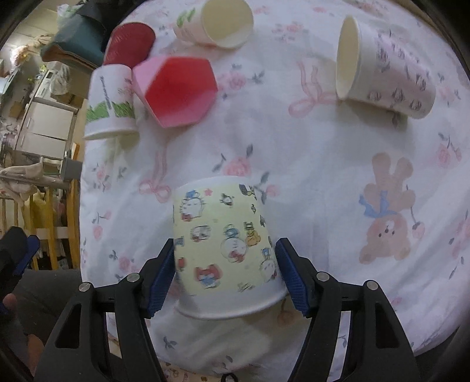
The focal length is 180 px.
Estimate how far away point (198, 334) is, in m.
0.125
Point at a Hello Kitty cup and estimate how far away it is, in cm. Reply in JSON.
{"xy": [227, 271], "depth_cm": 7.8}
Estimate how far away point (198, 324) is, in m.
0.129
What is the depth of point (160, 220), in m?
0.159
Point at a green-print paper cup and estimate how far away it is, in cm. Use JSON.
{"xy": [110, 112], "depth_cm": 14.0}
